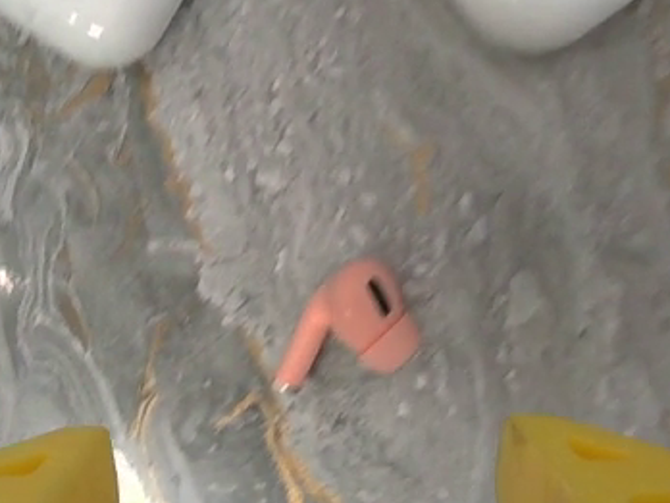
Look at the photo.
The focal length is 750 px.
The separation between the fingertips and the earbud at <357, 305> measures 0.057 meters.
